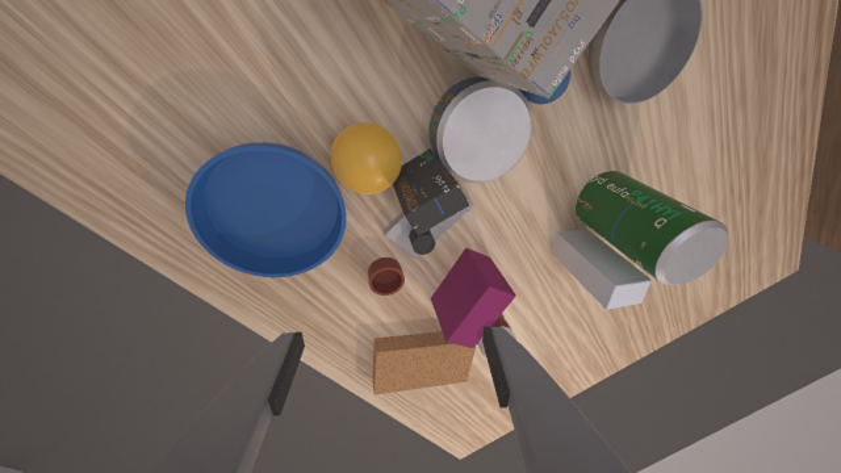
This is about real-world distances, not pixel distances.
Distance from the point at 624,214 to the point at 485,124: 16.1 cm
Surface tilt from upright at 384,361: 90°
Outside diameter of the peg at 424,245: 2.3 cm
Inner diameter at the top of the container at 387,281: 3.2 cm
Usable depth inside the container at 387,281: 1.6 cm
